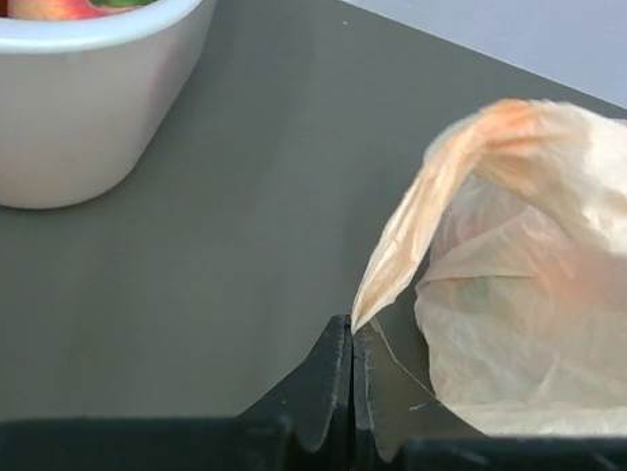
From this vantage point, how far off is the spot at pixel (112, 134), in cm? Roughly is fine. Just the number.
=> 28
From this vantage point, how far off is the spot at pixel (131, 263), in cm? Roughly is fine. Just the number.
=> 32
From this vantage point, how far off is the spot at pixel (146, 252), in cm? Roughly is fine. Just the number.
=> 33
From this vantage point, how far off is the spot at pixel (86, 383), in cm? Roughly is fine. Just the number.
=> 27
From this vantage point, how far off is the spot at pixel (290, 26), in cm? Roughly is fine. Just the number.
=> 50
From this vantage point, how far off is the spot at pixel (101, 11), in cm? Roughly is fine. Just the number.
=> 26
